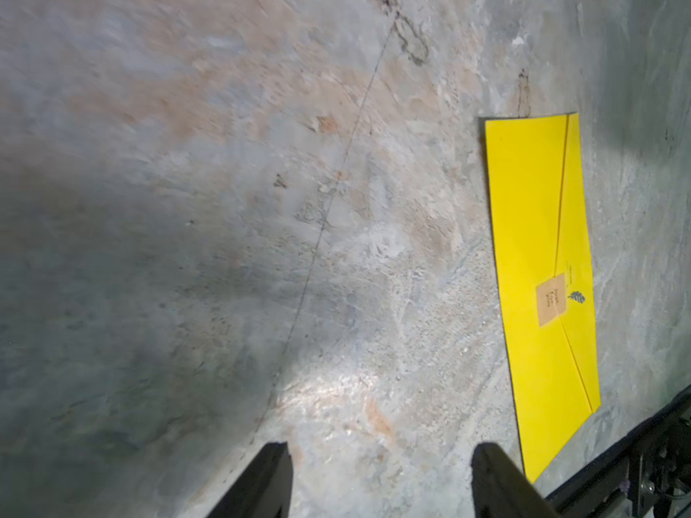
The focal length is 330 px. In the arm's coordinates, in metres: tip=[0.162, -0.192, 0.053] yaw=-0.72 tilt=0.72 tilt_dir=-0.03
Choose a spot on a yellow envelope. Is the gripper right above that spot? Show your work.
Yellow envelope: pixel (535, 161)
Spot straight below the gripper: (315, 397)
Offset right in the picture ≈ 0.147 m
Offset up in the picture ≈ 0.109 m
Picture right, in the arm's axes = (cos(yaw), sin(yaw)) = (cos(-0.72), sin(-0.72)) = (0.752, -0.659)
Picture up, in the arm's axes = (-sin(yaw), cos(yaw)) = (0.659, 0.752)
Move = offset right * picture right + offset up * picture up = 0.147 * (0.752, -0.659) + 0.109 * (0.659, 0.752) = (0.182, -0.015) m
Target = tip + move = (0.162, -0.192) + (0.182, -0.015) = (0.344, -0.207) m
Distance to move = sqrt(0.182^2 + (-0.015)^2) = 0.183 m
Lined up (within 0.02 m)? 0.183 >= 0.02, so no
